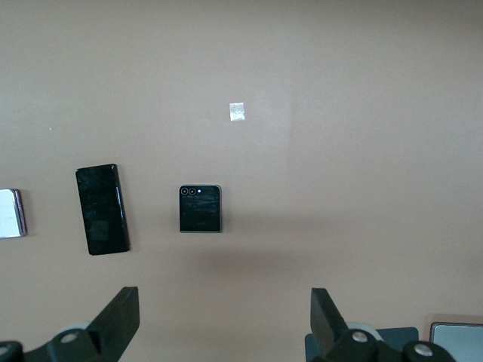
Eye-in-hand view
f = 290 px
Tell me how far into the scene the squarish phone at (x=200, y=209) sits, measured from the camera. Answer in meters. 0.513 m.
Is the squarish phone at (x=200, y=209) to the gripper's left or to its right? Left.
